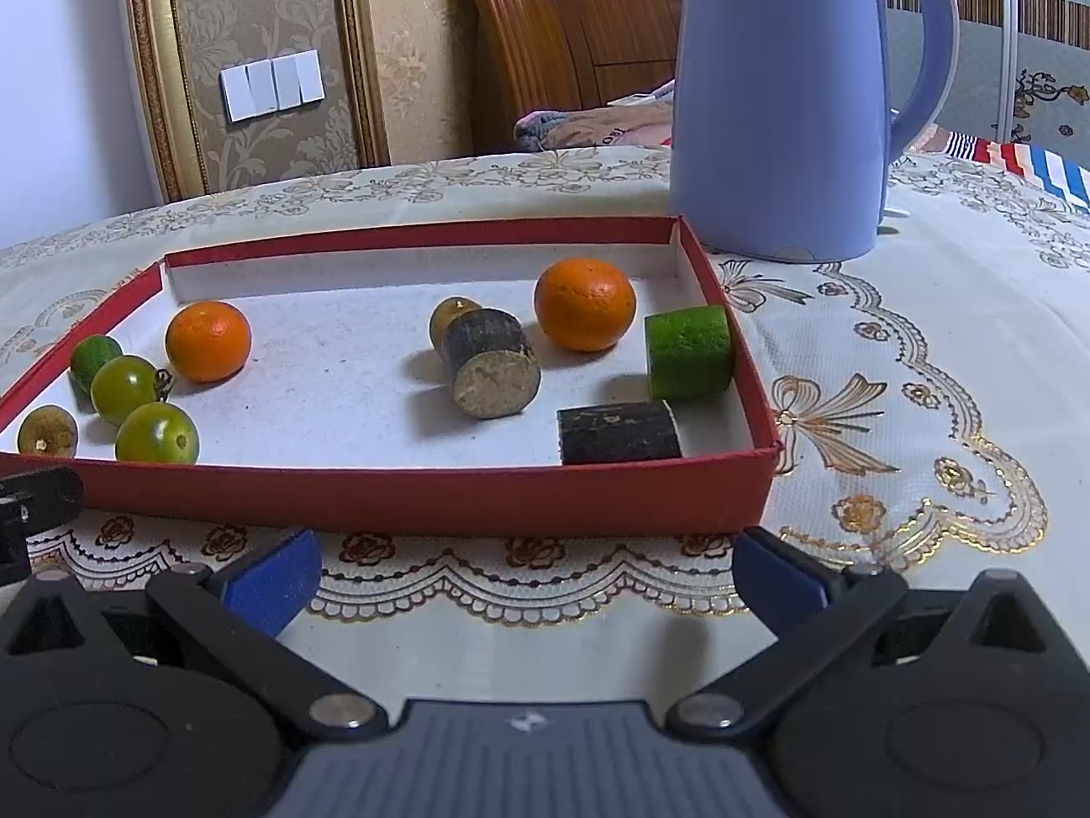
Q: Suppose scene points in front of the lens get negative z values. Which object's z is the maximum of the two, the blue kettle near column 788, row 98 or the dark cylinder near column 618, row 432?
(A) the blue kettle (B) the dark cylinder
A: B
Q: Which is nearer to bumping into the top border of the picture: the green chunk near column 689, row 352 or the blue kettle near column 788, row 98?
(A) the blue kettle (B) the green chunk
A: A
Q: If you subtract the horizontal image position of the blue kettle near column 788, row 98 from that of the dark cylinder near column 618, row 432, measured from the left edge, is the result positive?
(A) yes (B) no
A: B
